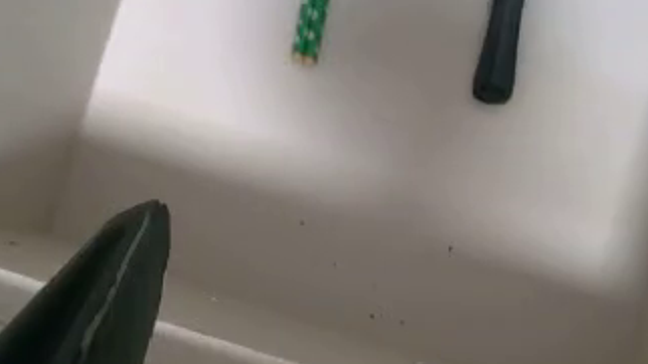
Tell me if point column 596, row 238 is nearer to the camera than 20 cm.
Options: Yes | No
No
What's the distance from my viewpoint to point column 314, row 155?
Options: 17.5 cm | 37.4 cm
37.4 cm
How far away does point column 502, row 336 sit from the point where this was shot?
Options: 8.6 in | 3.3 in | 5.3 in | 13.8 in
13.8 in
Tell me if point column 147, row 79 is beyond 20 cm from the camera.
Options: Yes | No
Yes
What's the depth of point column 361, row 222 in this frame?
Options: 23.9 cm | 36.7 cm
36.7 cm
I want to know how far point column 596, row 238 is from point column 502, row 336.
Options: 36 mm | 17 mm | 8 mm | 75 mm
75 mm
